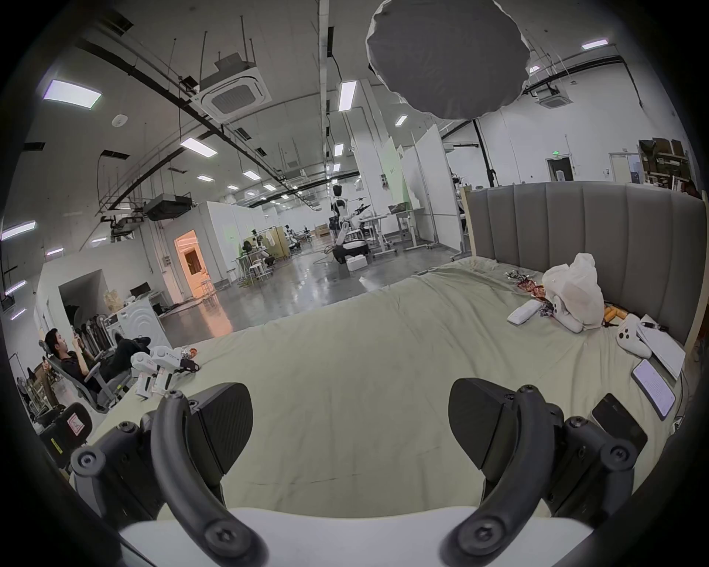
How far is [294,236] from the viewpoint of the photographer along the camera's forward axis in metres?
6.833

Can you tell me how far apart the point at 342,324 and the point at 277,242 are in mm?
6629

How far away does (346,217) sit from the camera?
3.815 m

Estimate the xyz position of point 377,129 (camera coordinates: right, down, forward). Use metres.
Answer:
(0.664, -4.432, 4.922)

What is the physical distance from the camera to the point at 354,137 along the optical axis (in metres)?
5.004

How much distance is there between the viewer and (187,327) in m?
3.258

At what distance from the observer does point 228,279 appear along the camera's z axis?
5.965 meters

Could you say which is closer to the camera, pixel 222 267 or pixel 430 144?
pixel 430 144

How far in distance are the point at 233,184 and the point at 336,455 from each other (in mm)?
8551

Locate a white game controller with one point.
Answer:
(633, 339)

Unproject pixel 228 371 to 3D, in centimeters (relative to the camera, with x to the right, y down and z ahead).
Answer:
(-45.2, 31.2, 62.1)

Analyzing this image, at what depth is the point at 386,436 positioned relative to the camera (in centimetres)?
30.8

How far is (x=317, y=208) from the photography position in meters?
6.868

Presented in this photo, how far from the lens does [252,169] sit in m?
6.116

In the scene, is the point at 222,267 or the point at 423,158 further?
the point at 222,267

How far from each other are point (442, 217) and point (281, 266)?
4.698 meters

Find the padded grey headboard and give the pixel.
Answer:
(584, 230)

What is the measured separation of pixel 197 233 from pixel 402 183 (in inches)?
252.02

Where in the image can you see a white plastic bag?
[574, 290]

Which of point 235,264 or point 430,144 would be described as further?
point 235,264
